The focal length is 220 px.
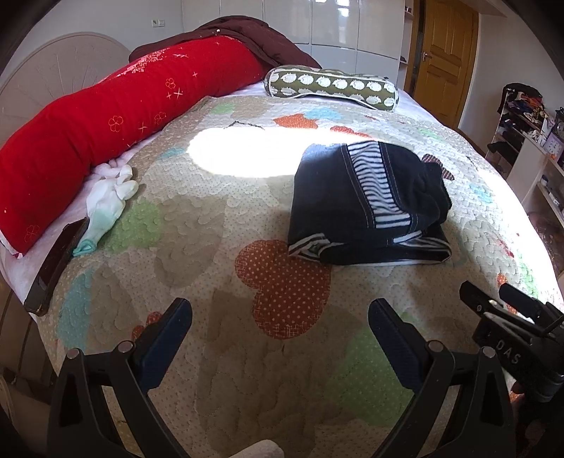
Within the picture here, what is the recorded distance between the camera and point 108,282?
166mm

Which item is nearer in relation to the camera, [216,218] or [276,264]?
[276,264]

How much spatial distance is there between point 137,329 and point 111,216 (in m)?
0.159

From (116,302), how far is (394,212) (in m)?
0.266

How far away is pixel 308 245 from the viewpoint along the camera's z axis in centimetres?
16.7

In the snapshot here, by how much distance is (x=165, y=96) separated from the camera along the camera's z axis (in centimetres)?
37.5

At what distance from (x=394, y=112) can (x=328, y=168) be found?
54.0 cm

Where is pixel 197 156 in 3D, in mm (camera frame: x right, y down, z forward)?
(-134, -130, 315)

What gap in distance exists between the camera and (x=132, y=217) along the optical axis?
231 mm

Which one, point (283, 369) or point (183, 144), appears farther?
point (183, 144)

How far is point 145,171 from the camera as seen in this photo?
28.9 centimetres

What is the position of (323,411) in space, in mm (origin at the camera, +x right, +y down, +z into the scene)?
(29, 120, 111)

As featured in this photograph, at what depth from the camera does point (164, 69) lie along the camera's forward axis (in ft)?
1.144

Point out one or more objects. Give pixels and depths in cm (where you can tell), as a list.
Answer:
- long red bolster (106, 134)
- dark red blanket (261, 39)
- quilted bedspread (219, 388): 12.1 cm
- white glove (109, 204): 21.5 cm
- green patterned pillow (331, 86): 51.2 cm
- dark phone (53, 268)

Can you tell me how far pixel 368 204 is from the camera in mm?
170

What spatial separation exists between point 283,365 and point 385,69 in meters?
2.352

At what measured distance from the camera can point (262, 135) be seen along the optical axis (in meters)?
0.370

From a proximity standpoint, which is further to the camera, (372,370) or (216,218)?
(216,218)
